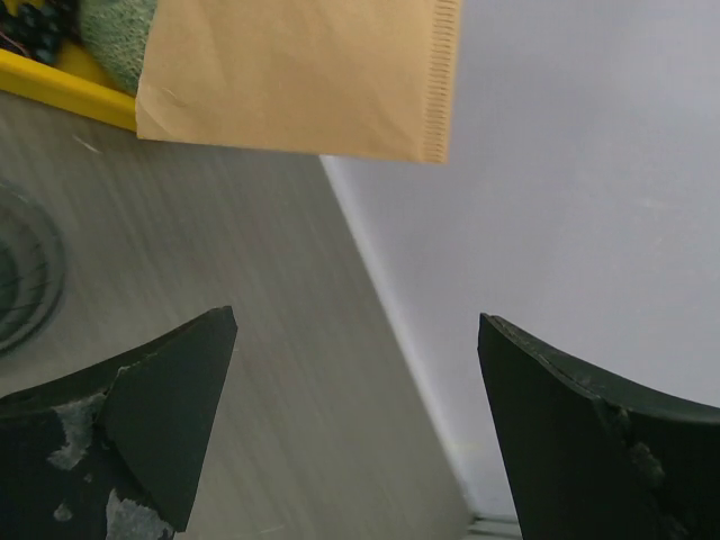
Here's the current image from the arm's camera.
<question>If a crop mistakenly cut the green melon out of the photo, which half was removed, right or left?</question>
<answer>left</answer>
<question>If this image were split down the middle into two tiles, which tile would hold the green melon, left or right?</question>
<answer>left</answer>
<question>If you cut the photo in half but wanted to keep the yellow fruit tray at (75, 87), which half would you keep, right or left?</question>
<answer>left</answer>
